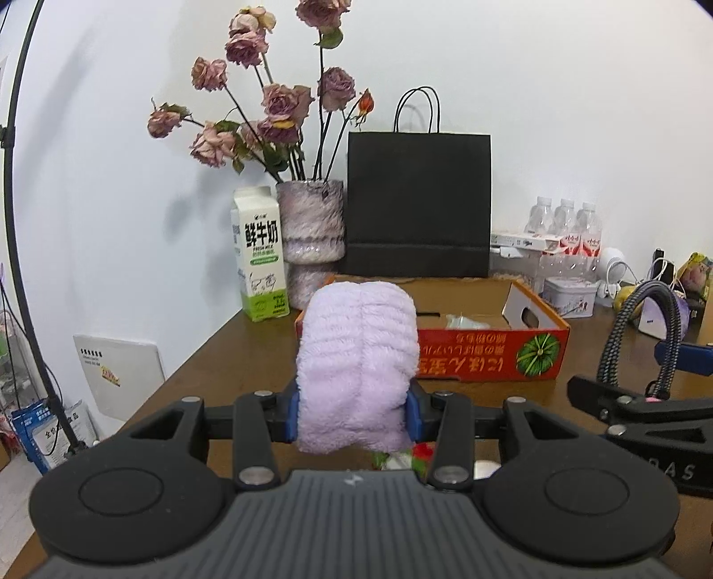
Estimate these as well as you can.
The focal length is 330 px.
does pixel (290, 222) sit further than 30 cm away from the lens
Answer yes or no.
Yes.
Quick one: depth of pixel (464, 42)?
52.8 cm.
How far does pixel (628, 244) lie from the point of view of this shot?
61.3 cm.
